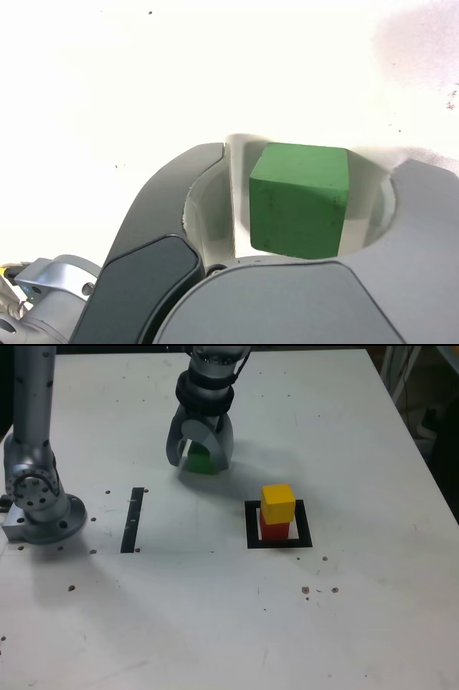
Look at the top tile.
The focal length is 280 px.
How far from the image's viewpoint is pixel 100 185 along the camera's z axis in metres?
0.213

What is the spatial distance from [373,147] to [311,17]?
6.4 centimetres

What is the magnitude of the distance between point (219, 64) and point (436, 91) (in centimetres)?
9.3

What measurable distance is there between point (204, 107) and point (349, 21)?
0.077 meters

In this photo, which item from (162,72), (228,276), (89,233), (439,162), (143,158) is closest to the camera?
(228,276)

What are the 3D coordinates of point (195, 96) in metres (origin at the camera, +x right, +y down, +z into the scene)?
(-0.017, -0.040, 0.148)

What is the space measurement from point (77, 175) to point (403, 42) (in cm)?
22.1

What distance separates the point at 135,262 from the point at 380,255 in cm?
5.7

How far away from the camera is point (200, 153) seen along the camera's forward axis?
0.108m

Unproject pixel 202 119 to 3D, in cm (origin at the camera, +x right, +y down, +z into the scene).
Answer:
(-1.4, -2.9, 15.3)

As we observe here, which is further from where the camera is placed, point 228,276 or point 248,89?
point 248,89

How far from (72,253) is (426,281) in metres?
0.300

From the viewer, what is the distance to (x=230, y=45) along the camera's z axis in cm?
12.9

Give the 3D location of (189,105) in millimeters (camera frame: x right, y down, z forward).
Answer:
(-20, -36, 152)

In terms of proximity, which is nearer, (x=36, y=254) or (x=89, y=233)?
(x=89, y=233)

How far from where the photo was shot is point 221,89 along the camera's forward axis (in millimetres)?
141

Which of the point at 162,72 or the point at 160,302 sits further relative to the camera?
the point at 162,72

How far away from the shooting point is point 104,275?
0.067 metres

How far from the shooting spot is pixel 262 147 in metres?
0.149

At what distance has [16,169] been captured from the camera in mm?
236

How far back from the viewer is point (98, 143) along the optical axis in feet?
0.622

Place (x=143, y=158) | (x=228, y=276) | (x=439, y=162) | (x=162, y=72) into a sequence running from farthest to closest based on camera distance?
(x=143, y=158) > (x=162, y=72) > (x=439, y=162) > (x=228, y=276)

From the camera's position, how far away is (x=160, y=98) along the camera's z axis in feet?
0.510
